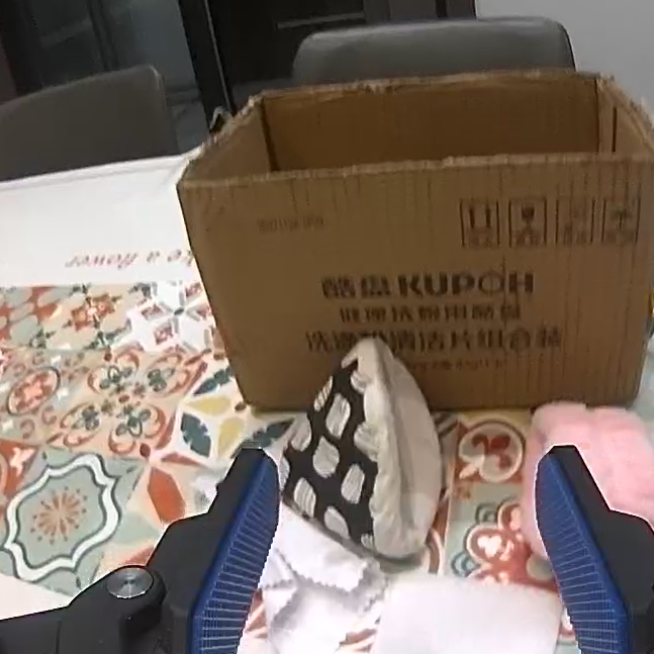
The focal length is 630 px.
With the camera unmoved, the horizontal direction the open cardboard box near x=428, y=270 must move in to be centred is left.
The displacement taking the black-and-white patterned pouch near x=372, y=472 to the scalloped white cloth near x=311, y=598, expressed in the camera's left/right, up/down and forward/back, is 2.8 cm left, 5.9 cm down and 1.2 cm back.
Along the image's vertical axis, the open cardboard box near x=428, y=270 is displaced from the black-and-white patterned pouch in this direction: up.
